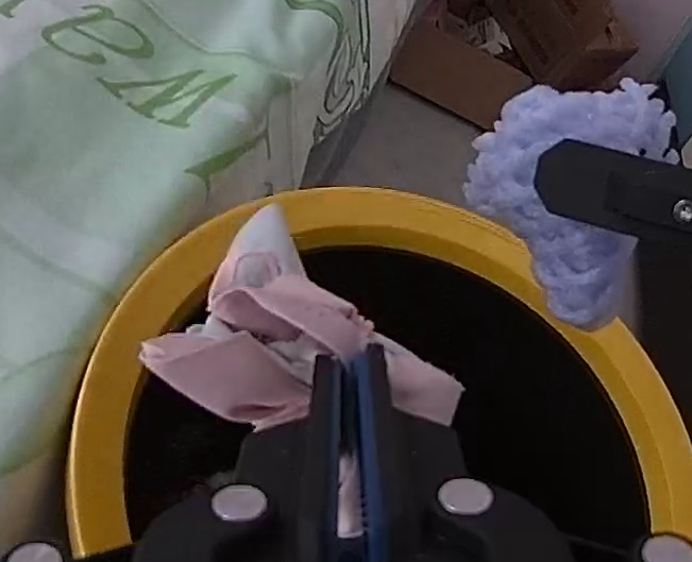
Operator: Is the separation between the pink wad at (277,350) and the camera under 31 cm?
Robot: Yep
Operator: Pick the nearer of the yellow-rimmed bin at (118,392) and the spot at pixel (343,252).
Robot: Between the yellow-rimmed bin at (118,392) and the spot at pixel (343,252), the one more in the foreground is the yellow-rimmed bin at (118,392).
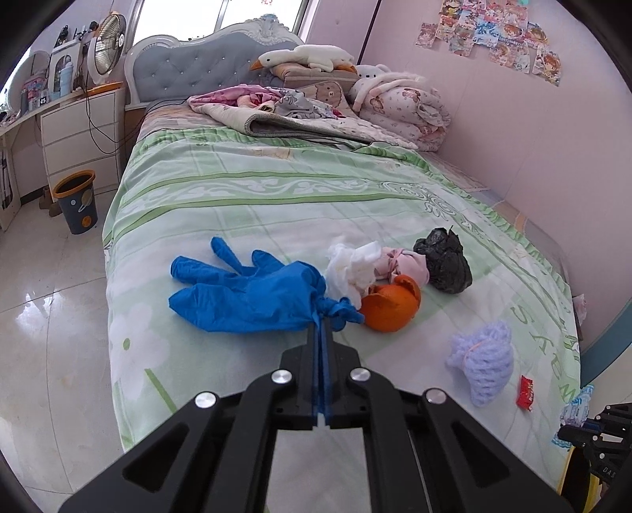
Operator: Is the separation between the spot at pixel (172,383) and the camera under 7 cm?
Robot: Nope
Operator: Pick the nearer of the blue glove at (245,290) and the black bag at (444,263).
Robot: Between the blue glove at (245,290) and the black bag at (444,263), the one more in the foreground is the blue glove.
